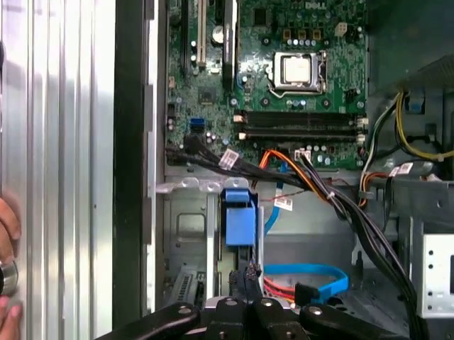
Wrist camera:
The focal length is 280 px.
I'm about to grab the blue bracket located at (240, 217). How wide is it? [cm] 2.2 centimeters
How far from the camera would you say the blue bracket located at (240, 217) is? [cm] 20.2 centimeters
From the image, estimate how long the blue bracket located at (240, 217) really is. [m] 0.040 meters
